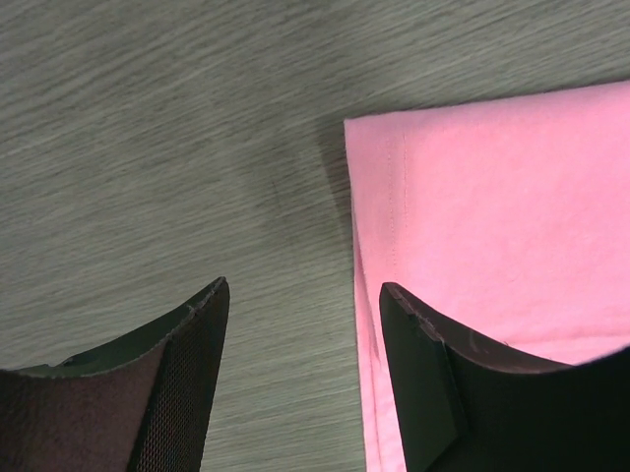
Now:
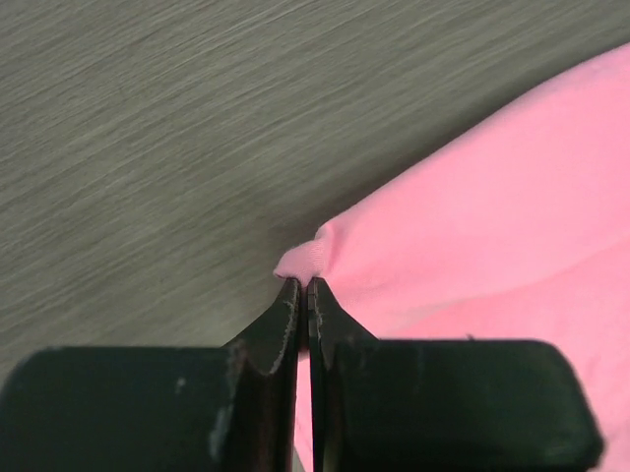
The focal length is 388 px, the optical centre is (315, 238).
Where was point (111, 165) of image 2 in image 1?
[297, 396]
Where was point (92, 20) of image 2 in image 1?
[299, 230]
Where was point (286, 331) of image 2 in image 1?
on the gripper
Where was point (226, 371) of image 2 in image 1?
on the gripper
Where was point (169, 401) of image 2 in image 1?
on the gripper
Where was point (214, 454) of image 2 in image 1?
on the gripper
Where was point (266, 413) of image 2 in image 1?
on the gripper
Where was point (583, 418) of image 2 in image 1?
on the gripper
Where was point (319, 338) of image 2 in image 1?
on the gripper
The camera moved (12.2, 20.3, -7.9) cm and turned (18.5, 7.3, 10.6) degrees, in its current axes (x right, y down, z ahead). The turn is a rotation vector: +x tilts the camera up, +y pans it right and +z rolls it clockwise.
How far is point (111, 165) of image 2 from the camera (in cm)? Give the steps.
In image 1: (297, 396)
Lens distortion: small
Without the rotation = (297, 396) rotated by (-18.5, -7.3, -10.6) degrees = (287, 580)
Disparity in y = 580 - 165 = 415 px
Pixels from centre = 580 - 238 = 342 px
Depth = (focal length · move down - pixels from centre · move ahead) / disparity = (388 · 20.3 - 342 · (-7.9)) / 415 = (7876.4 - (-2701.8)) / 415 = 10578.2 / 415 = 25.5 cm
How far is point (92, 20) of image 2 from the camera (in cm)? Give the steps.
In image 1: (299, 230)
Lens distortion: small
Without the rotation = (299, 230) rotated by (-18.5, -7.3, -10.6) degrees = (258, 367)
Disparity in y = 367 - 20 = 347 px
Pixels from centre = 367 - 238 = 129 px
Depth = (focal length · move down - pixels from centre · move ahead) / disparity = (388 · 20.3 - 129 · (-7.9)) / 347 = (7876.4 - (-1019.1)) / 347 = 8895.5 / 347 = 25.6 cm
